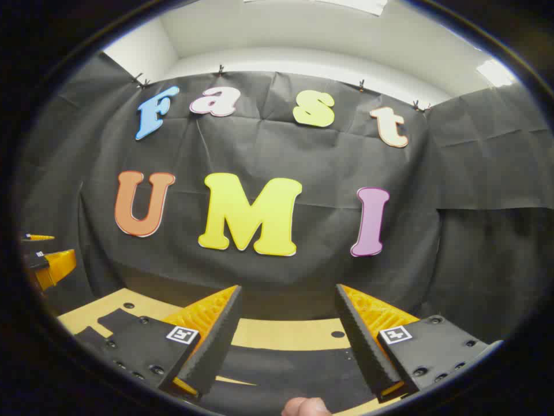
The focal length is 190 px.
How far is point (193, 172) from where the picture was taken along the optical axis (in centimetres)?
67.4

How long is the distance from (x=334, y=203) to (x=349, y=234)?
14.5 centimetres

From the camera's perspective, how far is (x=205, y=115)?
2.320ft

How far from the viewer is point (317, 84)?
0.807 metres

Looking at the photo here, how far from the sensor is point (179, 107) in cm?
68.8

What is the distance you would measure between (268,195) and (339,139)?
0.431 m

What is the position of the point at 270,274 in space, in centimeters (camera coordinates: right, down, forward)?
(-2.6, 26.6, 61.8)

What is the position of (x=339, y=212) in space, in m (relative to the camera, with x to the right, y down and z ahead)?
(0.231, 0.020, 0.666)

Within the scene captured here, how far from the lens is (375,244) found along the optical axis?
65.4 centimetres

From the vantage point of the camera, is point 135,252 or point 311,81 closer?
point 135,252

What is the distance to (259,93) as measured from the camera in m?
0.761

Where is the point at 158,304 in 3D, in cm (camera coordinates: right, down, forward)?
(-51.9, 46.1, 57.4)

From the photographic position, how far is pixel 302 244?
642mm

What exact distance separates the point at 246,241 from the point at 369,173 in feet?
1.937

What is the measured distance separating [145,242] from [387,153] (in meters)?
1.143

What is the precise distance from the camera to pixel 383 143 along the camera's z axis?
754 millimetres

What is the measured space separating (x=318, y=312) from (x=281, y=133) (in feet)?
2.792

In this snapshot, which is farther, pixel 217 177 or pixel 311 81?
pixel 311 81

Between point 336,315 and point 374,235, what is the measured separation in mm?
420

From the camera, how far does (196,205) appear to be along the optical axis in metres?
0.653
